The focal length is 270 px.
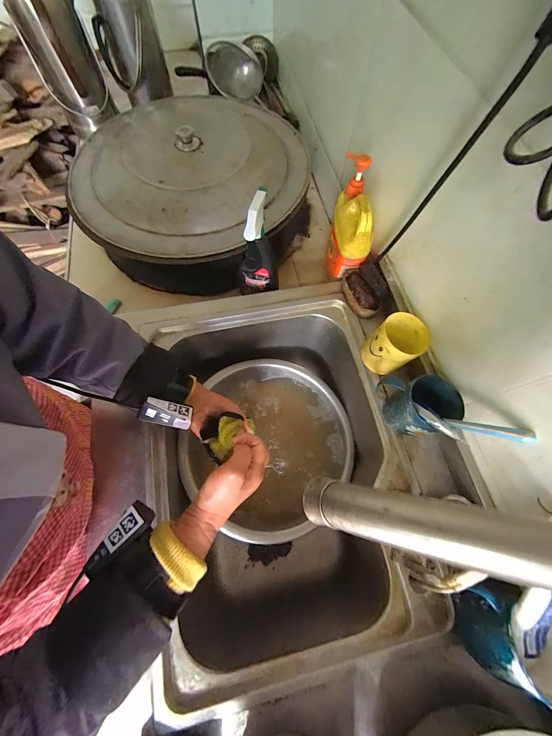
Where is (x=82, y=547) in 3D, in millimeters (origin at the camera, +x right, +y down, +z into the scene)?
(-282, 262, 390)

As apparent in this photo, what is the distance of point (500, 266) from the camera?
321mm

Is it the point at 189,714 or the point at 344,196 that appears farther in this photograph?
the point at 344,196

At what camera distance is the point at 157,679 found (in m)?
0.352

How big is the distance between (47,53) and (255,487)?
46.99 inches

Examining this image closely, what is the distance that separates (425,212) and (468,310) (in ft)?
0.537

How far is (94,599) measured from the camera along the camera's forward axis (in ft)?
0.800

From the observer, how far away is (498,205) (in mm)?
299

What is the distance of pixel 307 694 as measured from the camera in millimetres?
346

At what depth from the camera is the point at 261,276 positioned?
0.575 metres

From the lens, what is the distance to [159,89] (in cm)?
85.3

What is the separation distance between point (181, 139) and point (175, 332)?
48.7 cm

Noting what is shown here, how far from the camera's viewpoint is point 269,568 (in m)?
0.573

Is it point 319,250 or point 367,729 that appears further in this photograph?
point 319,250

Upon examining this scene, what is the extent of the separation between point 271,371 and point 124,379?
34.5cm

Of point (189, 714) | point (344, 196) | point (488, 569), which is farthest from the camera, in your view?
point (344, 196)

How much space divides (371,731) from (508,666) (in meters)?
0.192

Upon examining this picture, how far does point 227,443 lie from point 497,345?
0.368m

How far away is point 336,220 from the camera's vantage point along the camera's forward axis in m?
0.563

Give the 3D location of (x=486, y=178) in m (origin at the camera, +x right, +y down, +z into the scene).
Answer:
(0.232, -0.209, 0.295)

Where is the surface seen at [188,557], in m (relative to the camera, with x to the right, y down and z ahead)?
(-0.086, 0.186, 0.263)

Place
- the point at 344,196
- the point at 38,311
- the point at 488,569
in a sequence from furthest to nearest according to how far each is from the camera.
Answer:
1. the point at 344,196
2. the point at 38,311
3. the point at 488,569

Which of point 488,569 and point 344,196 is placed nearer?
point 488,569
